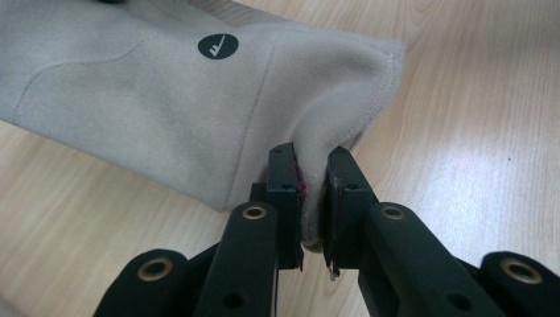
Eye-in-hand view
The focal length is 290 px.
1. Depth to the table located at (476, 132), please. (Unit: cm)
Roughly 18.8 cm.
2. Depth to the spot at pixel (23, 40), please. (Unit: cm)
Roughly 9.8 cm.
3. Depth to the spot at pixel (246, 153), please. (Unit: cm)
Roughly 10.1 cm.
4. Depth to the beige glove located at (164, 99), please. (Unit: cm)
Roughly 9.8 cm.
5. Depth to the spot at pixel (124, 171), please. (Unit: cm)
Roughly 22.1 cm.
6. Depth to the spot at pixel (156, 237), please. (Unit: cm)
Roughly 19.6 cm.
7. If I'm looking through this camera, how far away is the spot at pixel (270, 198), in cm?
Roughly 7.4 cm.
